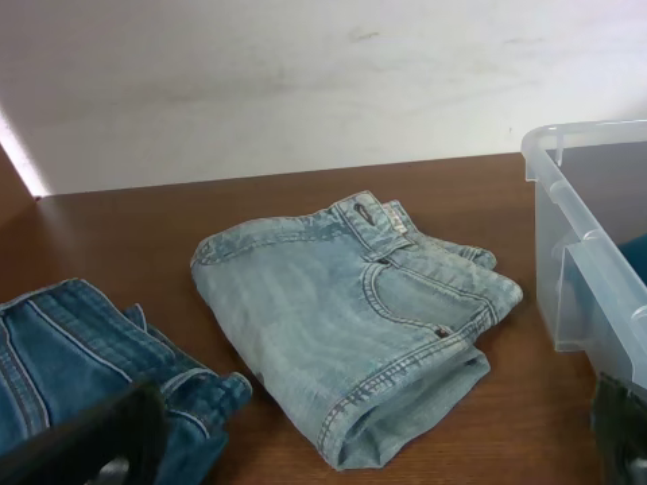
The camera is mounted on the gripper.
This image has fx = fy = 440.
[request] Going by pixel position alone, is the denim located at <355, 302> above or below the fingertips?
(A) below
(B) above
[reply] (B) above
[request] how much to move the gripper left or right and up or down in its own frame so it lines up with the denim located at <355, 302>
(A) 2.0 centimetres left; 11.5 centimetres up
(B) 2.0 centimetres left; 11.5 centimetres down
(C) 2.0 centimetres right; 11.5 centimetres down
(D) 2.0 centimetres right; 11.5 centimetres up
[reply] (B) 2.0 centimetres left; 11.5 centimetres down
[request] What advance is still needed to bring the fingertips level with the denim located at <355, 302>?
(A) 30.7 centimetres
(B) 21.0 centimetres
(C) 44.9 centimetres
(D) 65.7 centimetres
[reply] (B) 21.0 centimetres
